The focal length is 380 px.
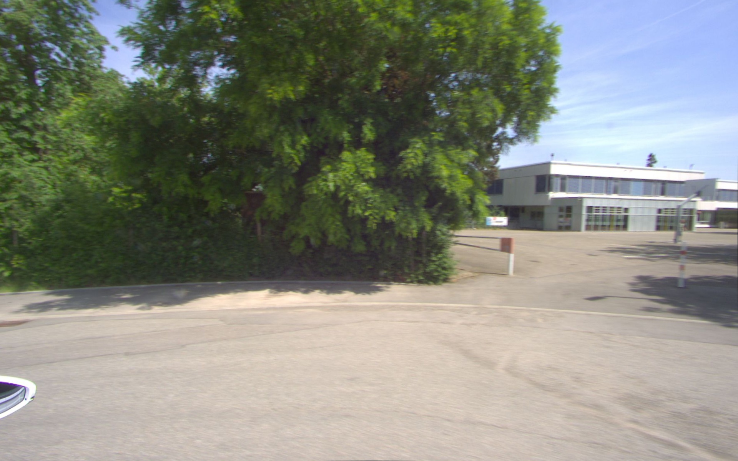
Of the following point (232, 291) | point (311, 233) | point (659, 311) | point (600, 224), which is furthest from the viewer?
point (600, 224)

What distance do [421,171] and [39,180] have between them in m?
9.87

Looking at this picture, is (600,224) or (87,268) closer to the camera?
(87,268)

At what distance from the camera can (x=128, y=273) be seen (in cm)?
945

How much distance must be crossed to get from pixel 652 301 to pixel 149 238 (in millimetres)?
11394

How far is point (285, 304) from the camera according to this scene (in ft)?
24.9

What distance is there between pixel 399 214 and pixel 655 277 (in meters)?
7.54

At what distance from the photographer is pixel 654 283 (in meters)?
9.18

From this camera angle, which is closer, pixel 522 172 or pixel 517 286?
pixel 517 286

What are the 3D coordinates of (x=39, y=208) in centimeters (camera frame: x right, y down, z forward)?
(-811, -70, 927)

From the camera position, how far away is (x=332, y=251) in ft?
33.8

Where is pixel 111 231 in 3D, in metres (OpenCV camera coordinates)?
(-6.38, -0.15, 9.33)

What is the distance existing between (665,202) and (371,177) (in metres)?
49.3

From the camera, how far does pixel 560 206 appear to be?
44054 mm

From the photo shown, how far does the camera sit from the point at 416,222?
8586 mm

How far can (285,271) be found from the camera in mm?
10310

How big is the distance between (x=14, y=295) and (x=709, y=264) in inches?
804

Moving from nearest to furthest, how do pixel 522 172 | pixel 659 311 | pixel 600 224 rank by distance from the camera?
1. pixel 659 311
2. pixel 600 224
3. pixel 522 172

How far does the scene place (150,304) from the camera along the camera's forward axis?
754cm

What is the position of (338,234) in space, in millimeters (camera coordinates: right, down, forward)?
(-758, -78, 9177)

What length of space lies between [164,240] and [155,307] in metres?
2.79

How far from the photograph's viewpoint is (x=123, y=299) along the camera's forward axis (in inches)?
315

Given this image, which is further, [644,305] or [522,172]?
[522,172]
